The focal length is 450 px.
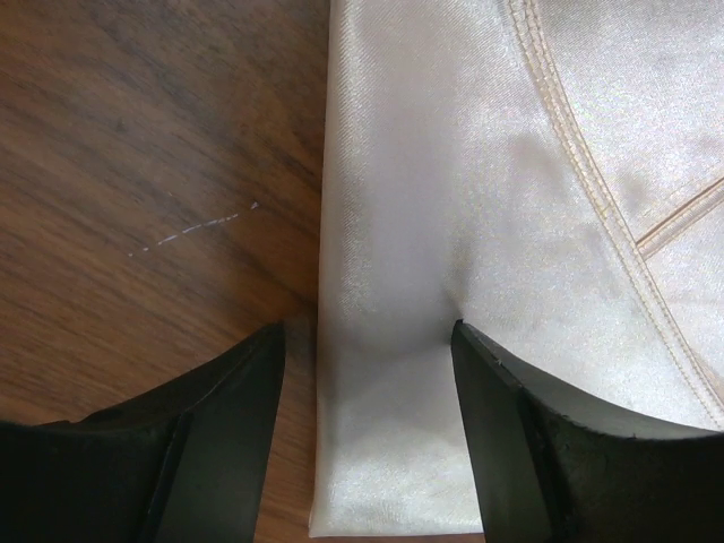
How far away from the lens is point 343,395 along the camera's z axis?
6.34 inches

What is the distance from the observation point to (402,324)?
0.151m

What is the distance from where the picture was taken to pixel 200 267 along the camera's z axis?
14.3cm

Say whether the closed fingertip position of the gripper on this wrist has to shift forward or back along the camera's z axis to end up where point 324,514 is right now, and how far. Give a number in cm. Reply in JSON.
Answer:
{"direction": "forward", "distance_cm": 2.6}

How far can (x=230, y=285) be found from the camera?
0.147m

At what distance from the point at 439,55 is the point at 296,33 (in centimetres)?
3.9

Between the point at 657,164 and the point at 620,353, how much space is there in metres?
0.072

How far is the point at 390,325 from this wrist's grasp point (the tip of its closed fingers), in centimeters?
0.8

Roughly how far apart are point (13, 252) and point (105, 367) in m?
0.047

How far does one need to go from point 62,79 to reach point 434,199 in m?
0.107

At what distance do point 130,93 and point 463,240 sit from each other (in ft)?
0.342

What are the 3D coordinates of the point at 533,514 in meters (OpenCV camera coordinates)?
(0.028, 0.041, 0.077)

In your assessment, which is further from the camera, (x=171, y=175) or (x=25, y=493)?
(x=171, y=175)

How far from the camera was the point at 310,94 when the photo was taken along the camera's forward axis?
0.125 meters

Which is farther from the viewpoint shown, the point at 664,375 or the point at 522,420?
the point at 664,375

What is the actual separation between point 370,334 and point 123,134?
9.6cm

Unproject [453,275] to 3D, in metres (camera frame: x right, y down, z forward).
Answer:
(0.027, -0.001, 0.146)

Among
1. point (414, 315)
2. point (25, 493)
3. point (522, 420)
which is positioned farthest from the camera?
point (414, 315)

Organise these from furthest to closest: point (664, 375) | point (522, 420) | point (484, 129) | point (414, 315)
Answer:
point (664, 375), point (414, 315), point (484, 129), point (522, 420)

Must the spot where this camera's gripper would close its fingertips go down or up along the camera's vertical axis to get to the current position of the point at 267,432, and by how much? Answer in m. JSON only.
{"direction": "down", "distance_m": 0.026}

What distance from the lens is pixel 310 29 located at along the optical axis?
0.118 m

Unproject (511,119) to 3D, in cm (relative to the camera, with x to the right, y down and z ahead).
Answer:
(4.0, -4.6, 12.7)

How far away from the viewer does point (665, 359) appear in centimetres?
17.4

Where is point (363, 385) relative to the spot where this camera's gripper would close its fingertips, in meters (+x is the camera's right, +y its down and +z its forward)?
(-0.001, 0.020, 0.011)

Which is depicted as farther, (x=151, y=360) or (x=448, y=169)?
(x=151, y=360)

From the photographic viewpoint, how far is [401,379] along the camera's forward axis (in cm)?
16.1

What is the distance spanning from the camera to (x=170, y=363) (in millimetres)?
157
